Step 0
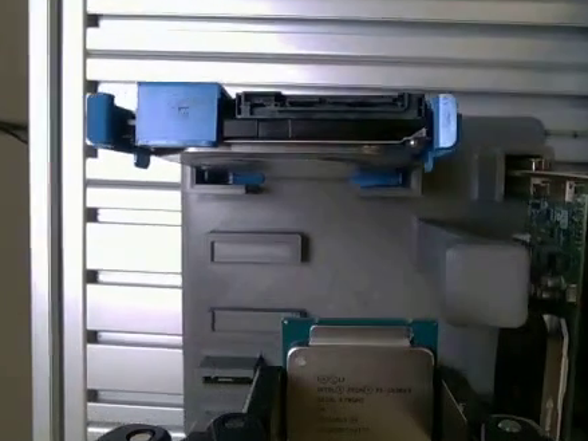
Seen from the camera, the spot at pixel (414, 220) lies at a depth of 30.9 cm.
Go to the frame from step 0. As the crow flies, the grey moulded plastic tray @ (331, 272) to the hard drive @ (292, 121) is 16.4 cm.
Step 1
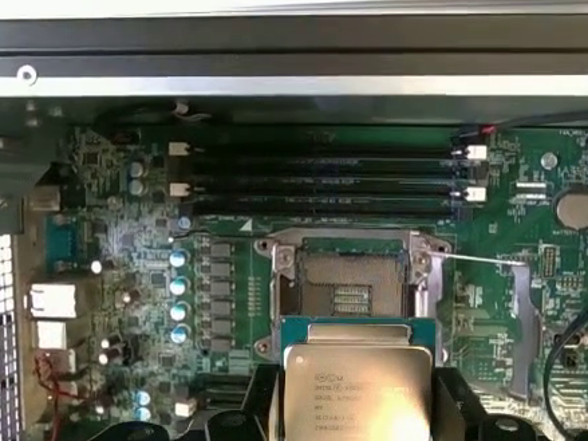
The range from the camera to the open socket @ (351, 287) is 27.5 cm.
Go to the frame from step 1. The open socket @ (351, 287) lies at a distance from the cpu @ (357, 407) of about 13.8 cm.
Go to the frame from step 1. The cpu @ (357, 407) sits 13.9 cm from the camera.
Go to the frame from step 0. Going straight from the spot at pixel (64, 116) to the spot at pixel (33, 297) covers 11.6 cm.
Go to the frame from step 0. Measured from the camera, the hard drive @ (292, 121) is 16.6 cm away.
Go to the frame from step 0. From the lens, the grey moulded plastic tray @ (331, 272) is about 31.6 cm away.
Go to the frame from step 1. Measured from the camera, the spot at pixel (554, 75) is 12.0 cm away.
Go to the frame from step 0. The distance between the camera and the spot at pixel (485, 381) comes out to 30.6 cm.
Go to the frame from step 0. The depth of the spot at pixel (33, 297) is 33.7 cm.
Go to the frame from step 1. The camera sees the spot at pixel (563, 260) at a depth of 26.8 cm.
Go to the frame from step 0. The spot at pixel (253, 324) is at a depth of 31.4 cm.
